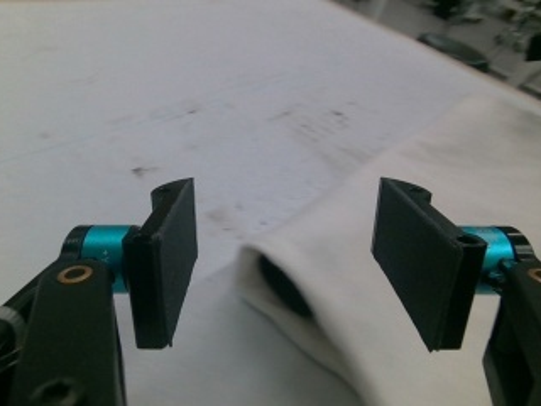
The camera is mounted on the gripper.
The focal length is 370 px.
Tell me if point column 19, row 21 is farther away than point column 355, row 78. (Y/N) N
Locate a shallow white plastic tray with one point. Not found
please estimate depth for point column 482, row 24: 3.907 m
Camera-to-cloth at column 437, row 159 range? 0.297 m
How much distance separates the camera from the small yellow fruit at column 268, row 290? Not in this picture
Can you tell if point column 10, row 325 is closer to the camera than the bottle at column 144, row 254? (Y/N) Not in this picture
